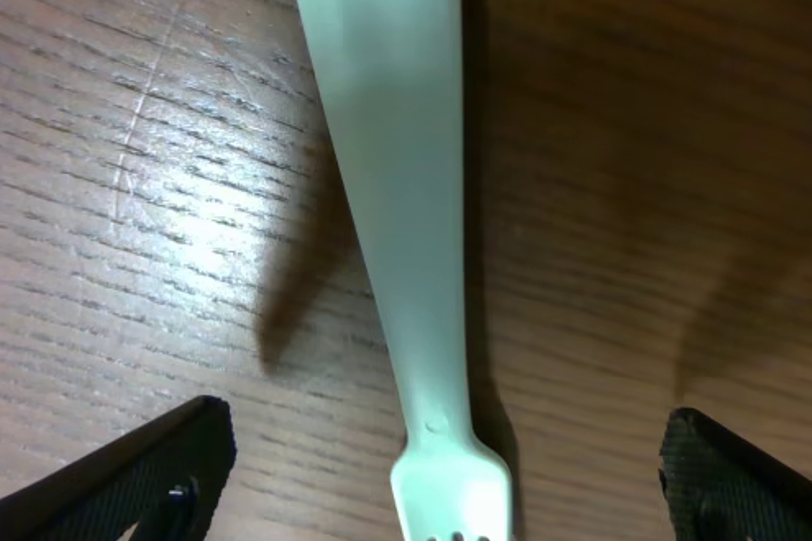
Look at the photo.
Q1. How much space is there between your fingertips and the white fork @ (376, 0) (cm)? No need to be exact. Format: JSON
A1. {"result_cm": 7}

